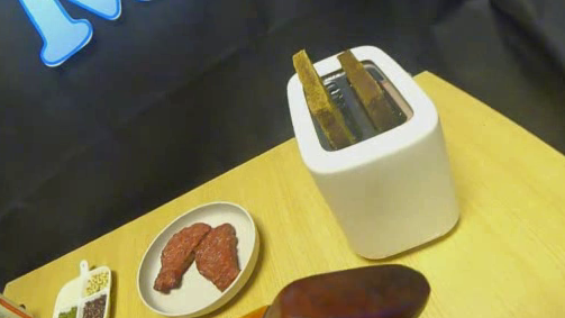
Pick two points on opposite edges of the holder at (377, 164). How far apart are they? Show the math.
True size ≈ 11.3 cm
Edge pixels: (306, 166), (443, 132)
Size in pixels = √((443 - 306)² + (166 - 132)²) = 141 px
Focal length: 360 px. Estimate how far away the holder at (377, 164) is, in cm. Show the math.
Distance from the camera = focal length × true size / size in pixels = 360 × 11.3 / 141 = 28.9 cm
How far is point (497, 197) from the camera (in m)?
0.35
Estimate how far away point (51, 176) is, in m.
0.61
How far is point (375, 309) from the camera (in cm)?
6.8
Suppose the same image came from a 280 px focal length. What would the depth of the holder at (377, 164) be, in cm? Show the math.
Distance from the camera = focal length × true size / size in pixels = 280 × 11.3 / 141 = 22.4 cm
